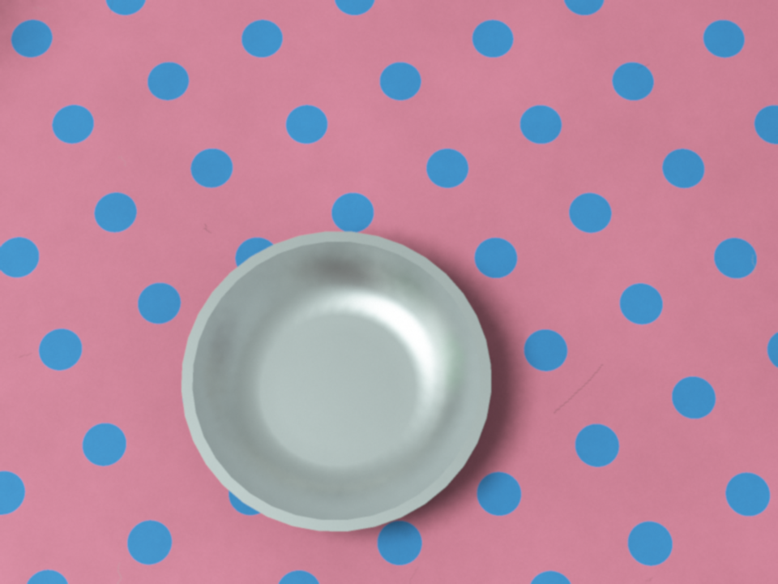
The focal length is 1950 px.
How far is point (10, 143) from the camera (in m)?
0.567
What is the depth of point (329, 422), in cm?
53.7
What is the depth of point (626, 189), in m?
0.561
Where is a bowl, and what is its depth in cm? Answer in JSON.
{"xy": [336, 381], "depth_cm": 54.1}
